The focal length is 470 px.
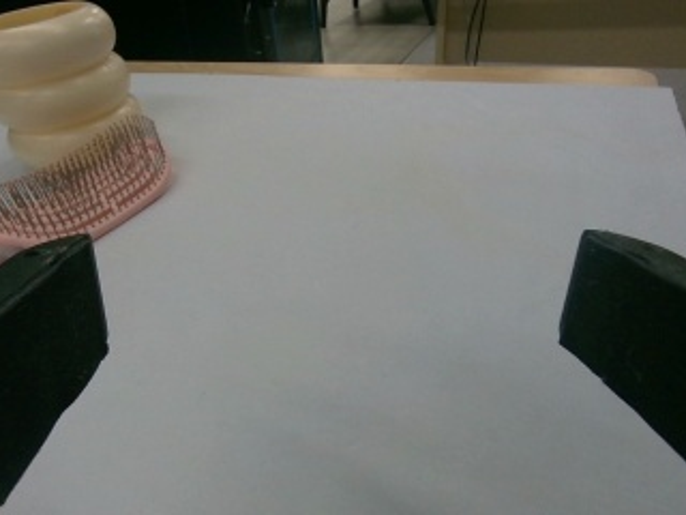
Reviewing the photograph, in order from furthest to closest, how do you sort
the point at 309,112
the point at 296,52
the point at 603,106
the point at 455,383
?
the point at 296,52
the point at 309,112
the point at 603,106
the point at 455,383

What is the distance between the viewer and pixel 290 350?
0.186m

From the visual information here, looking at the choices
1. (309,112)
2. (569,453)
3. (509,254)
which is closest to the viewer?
(569,453)

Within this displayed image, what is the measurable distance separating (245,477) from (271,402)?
28 millimetres

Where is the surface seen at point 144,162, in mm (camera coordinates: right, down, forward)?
(-129, -62, 292)

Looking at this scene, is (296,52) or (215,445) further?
(296,52)

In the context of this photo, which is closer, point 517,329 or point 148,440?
point 148,440

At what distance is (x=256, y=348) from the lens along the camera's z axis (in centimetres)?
18.8

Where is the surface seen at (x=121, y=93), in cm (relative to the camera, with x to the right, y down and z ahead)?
(-16.3, -12.1, 32.8)

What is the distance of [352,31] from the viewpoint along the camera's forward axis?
3.106 metres

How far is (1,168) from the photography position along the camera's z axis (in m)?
0.347

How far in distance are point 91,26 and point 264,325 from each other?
0.247m

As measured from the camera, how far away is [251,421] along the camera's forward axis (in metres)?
0.163

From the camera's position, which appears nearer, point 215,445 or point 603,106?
point 215,445

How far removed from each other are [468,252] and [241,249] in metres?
0.113

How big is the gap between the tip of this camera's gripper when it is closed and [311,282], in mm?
105

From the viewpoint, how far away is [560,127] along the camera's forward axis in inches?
12.19

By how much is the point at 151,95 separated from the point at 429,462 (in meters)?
0.437

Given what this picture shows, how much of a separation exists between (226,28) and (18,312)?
5.431ft

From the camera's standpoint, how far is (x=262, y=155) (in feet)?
1.064

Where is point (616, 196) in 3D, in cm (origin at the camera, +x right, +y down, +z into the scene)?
(13.6, -3.1, 24.7)

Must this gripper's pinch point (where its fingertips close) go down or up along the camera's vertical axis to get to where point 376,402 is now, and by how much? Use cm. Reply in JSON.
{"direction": "down", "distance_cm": 4.4}

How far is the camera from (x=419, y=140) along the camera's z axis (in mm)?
317

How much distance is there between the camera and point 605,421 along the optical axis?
0.503ft

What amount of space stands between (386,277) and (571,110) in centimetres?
20.6

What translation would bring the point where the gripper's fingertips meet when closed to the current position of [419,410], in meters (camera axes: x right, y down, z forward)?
(0.027, 0.046, 0.048)

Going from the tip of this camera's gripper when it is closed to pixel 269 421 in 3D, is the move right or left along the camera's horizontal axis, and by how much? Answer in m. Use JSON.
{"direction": "left", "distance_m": 0.024}
